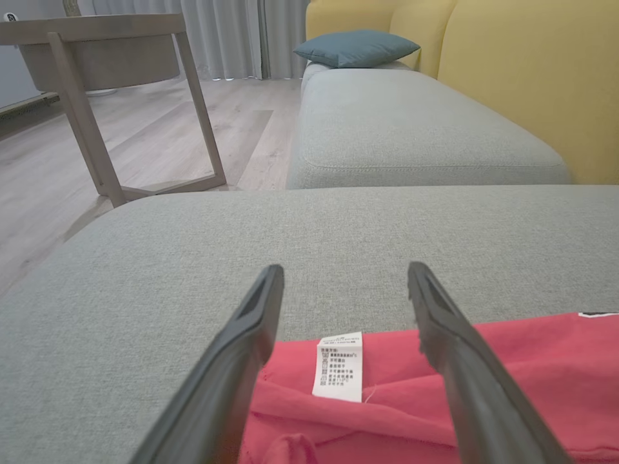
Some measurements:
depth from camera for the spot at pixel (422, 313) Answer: 85 mm
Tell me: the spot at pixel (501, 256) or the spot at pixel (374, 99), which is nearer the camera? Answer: the spot at pixel (501, 256)
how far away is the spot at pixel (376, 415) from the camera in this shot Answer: 143 mm
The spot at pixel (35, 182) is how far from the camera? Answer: 1405 mm
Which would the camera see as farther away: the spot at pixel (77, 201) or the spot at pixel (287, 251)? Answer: the spot at pixel (77, 201)
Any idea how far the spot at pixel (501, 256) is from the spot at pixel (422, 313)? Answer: 217 mm
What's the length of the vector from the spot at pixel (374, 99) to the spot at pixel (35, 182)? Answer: 1440 mm
